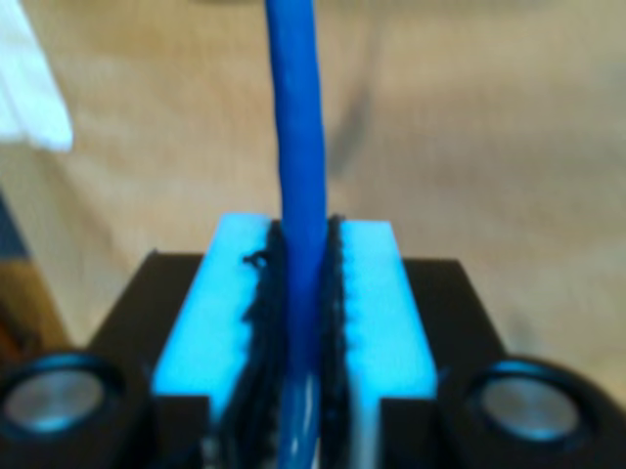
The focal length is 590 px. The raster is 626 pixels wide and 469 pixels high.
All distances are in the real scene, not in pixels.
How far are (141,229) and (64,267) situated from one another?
8.1 cm

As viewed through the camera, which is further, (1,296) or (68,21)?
(1,296)

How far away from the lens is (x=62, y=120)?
35.6cm

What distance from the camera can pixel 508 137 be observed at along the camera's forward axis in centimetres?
33.2

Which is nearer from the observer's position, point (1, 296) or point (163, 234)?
point (163, 234)

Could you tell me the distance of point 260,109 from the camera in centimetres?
33.7

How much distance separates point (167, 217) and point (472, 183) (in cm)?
19.9

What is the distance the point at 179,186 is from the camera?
1.251 feet

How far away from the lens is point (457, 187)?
1.177ft

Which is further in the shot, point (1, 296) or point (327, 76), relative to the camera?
point (1, 296)

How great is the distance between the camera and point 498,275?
0.404 m

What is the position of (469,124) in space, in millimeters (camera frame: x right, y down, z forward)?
(82, -60, 330)

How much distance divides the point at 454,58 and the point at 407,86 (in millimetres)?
28

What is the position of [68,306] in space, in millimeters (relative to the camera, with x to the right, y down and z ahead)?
(-200, 59, 477)

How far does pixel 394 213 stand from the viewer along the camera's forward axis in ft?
1.238

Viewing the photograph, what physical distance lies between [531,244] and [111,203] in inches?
10.82

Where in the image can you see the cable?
(298, 147)

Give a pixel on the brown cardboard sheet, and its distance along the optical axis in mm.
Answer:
(469, 147), 339 mm

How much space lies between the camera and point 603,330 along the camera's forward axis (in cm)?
43.1
